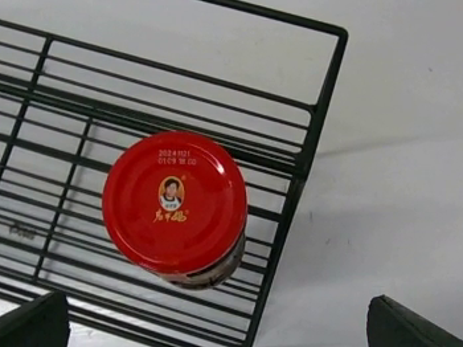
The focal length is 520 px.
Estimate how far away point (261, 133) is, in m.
0.518
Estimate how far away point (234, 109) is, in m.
0.521
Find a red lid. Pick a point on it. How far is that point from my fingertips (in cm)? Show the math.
Where the fingertips would meet: pixel (214, 307), depth ≈ 14.9 cm
Red lid: pixel (175, 194), depth ≈ 23.5 cm
Forward = object depth − fingertip depth = 23.5 − 14.9 = 8.6 cm
Right of the fingertips ≈ -2.1 cm
Down from the fingertips ≈ -4.0 cm
Total distance = √(forward² + right² + down²) = √(8.6² + (-2.1)² + (-4.0)²) = 9.7 cm
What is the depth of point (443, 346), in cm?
10.2
